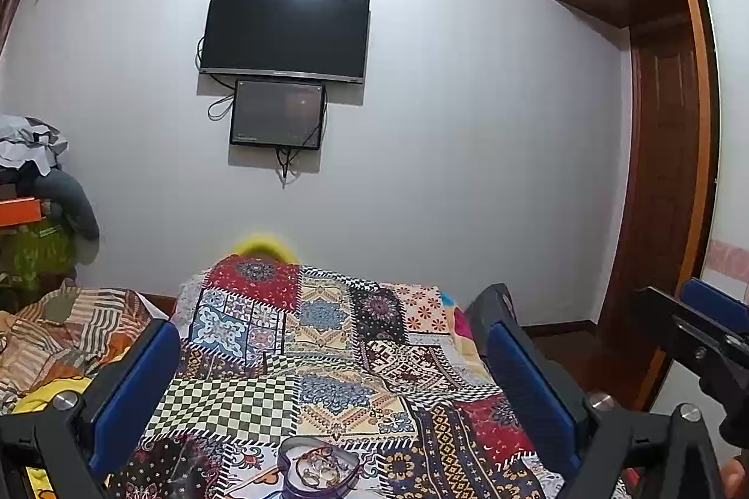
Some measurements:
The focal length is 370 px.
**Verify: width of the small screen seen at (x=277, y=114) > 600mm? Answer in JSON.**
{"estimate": false}

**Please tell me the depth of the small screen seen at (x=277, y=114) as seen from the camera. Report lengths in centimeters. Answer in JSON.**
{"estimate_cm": 153.5}

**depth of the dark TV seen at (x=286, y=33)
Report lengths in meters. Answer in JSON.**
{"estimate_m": 1.477}

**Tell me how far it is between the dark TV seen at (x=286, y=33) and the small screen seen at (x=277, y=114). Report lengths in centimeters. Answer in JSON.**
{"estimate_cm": 37.4}

